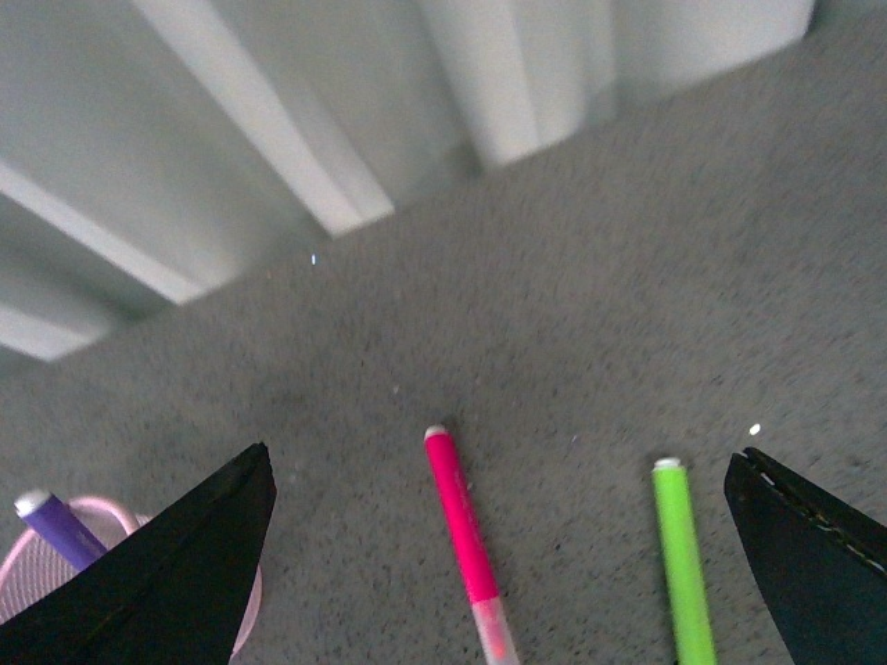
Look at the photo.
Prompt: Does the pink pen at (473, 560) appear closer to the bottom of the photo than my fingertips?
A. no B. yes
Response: B

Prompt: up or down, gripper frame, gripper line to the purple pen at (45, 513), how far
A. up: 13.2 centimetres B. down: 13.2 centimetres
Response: B

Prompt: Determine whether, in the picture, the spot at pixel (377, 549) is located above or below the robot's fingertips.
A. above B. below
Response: B

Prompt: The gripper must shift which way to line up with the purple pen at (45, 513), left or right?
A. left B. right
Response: A

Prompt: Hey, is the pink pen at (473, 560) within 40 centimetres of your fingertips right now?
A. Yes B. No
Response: A

